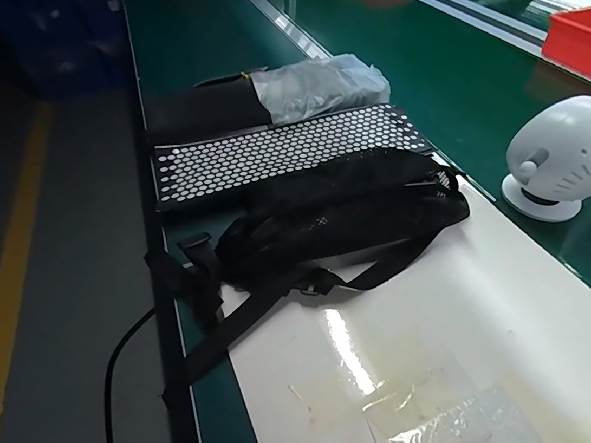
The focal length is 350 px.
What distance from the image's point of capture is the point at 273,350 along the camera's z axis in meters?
0.326

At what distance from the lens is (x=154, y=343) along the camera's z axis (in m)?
0.402

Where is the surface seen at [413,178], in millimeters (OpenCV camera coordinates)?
(133, -48, 387)

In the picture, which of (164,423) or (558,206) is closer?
(558,206)

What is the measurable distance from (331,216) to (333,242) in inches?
1.17

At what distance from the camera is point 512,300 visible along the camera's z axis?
1.147ft

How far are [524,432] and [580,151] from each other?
271mm

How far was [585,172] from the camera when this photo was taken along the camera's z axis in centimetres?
33.4

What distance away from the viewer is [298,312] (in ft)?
1.139

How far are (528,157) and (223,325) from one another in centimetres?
36.5

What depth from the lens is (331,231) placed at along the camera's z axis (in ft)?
1.232

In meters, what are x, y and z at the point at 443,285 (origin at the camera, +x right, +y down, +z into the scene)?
(0.159, 0.069, 0.363)

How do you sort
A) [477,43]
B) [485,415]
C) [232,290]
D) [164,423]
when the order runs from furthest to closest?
1. [477,43]
2. [164,423]
3. [232,290]
4. [485,415]

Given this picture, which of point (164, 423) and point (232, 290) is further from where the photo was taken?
point (164, 423)

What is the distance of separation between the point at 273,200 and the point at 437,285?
0.201 m

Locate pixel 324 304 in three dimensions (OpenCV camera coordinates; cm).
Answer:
(2.9, 8.2, 34.8)

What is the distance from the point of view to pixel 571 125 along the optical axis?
0.332m

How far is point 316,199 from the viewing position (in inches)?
14.21

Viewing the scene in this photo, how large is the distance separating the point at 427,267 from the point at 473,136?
130.2 cm

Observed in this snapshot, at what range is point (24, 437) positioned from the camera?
4.059 ft

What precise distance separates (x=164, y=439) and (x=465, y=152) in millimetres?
1457

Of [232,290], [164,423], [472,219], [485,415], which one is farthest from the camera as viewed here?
[164,423]

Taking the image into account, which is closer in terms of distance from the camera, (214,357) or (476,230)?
(214,357)
